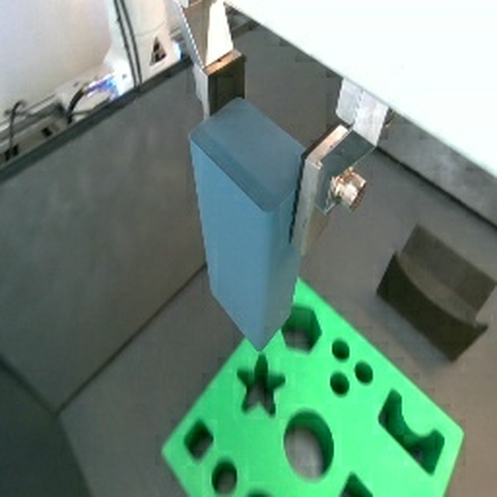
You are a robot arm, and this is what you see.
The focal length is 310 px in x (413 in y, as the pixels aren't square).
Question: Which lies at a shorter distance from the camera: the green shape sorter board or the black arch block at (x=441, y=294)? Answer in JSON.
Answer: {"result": "green shape sorter board"}

